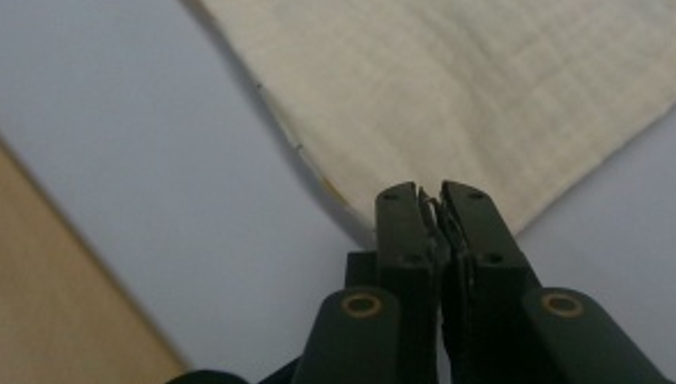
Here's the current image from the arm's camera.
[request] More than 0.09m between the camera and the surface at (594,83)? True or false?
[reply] true
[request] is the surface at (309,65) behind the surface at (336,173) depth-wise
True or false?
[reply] true
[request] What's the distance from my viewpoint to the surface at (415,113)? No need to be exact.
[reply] The surface at (415,113) sits about 0.13m away.
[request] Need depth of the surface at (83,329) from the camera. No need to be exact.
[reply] Its depth is about 0.13m.
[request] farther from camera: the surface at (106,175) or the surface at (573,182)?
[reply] The more distant is the surface at (106,175).
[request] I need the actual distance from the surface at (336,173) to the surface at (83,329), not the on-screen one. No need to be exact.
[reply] The distance is about 0.08m.
